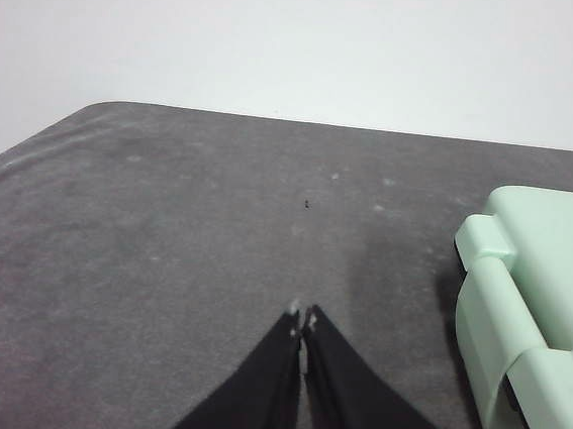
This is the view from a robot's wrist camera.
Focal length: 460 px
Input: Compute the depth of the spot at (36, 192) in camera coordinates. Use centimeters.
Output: 45.8 cm
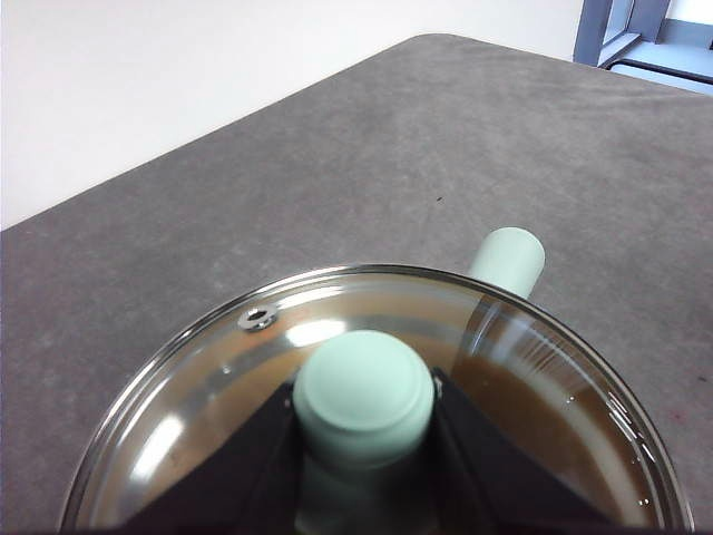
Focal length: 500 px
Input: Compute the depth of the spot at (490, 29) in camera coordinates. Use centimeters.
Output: 96.3 cm
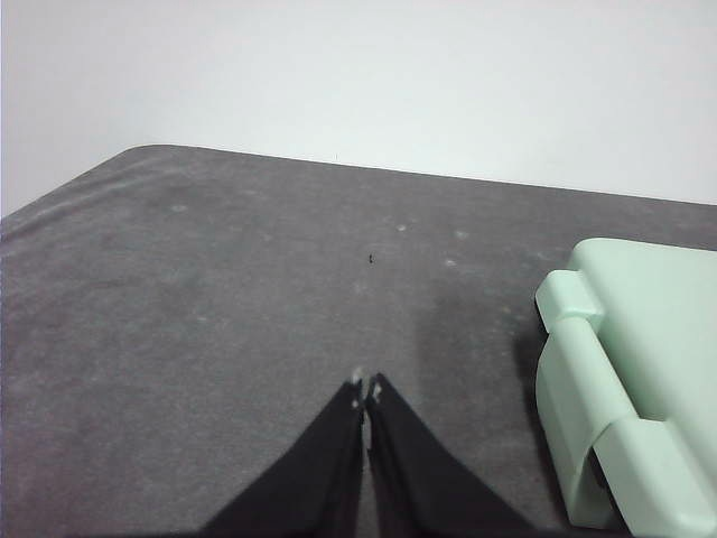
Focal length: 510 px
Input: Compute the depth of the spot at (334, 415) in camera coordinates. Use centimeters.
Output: 9.7 cm
